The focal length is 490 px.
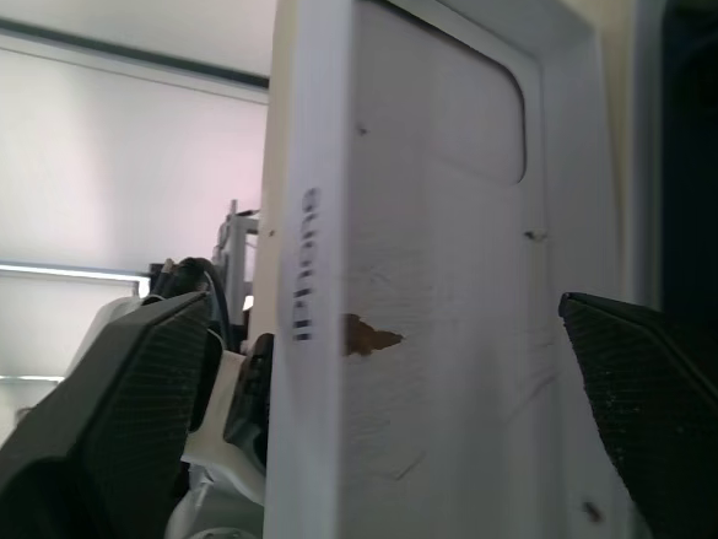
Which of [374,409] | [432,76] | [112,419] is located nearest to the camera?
[112,419]

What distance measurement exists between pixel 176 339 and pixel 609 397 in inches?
2.93

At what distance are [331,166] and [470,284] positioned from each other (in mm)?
50

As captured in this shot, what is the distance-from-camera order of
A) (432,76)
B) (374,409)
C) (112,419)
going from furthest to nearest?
(432,76) > (374,409) > (112,419)

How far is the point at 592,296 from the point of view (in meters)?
0.092

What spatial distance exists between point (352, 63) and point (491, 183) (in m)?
0.053

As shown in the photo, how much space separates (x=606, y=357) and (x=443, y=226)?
47 mm

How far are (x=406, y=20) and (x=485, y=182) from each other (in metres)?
0.045

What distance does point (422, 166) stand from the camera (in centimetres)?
11.5

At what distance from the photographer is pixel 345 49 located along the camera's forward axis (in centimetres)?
9.2

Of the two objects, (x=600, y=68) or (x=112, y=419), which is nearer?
(x=112, y=419)

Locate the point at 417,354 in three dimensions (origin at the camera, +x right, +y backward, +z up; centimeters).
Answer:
(1.2, -10.2, -1.8)

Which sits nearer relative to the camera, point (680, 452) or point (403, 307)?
point (680, 452)

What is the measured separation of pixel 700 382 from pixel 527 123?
92 millimetres

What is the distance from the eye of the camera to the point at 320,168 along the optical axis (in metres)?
0.092

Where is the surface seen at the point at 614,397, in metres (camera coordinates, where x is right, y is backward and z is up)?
(0.044, -0.083, -0.022)

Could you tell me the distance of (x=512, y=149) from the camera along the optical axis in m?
0.135

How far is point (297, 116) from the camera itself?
0.333 feet

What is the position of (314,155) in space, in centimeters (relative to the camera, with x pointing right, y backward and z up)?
(-0.9, -9.3, 2.2)

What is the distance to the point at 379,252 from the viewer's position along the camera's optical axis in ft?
0.323

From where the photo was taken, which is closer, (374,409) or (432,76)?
(374,409)

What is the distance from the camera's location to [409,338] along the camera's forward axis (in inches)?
3.98

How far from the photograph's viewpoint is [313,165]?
93 mm
